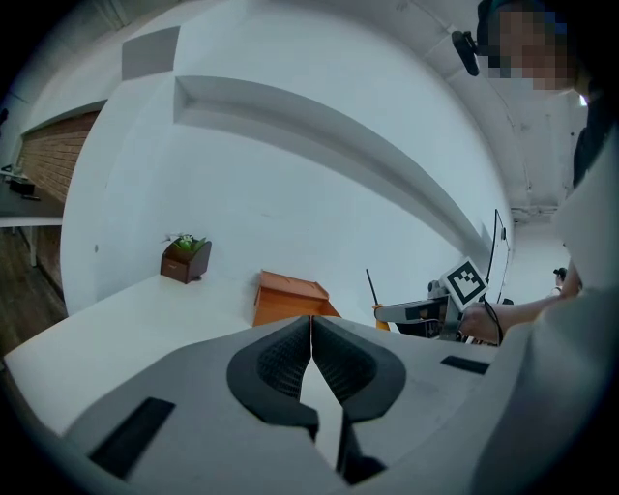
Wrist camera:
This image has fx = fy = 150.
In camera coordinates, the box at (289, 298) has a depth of 19.2 inches.
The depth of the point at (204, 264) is 19.7 inches.
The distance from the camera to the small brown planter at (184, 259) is 15.0 inches.
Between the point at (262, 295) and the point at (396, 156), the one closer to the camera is the point at (262, 295).
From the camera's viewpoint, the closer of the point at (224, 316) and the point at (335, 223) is the point at (224, 316).
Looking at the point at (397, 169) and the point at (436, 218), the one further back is the point at (436, 218).
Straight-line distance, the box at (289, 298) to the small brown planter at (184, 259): 14.7 inches.
